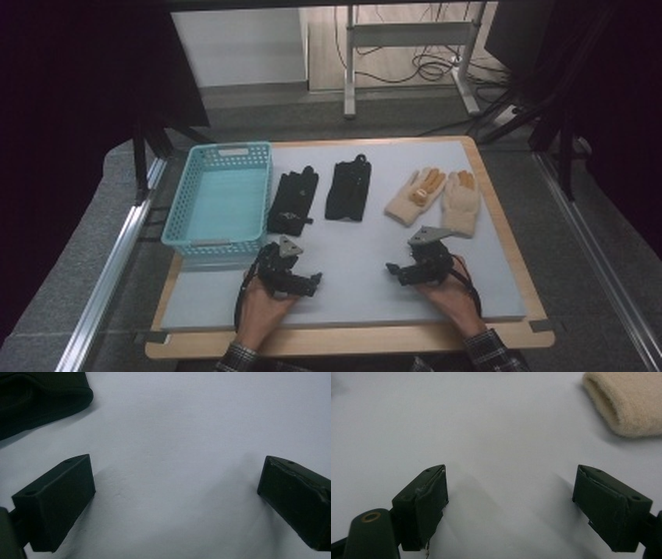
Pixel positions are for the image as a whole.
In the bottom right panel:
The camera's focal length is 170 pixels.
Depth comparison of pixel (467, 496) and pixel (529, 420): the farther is pixel (529, 420).
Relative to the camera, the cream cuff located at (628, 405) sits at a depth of 4.4 inches.
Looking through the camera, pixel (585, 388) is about 5.8 inches away.
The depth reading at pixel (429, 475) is 3.1 inches.
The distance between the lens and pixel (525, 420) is 5.3 inches.
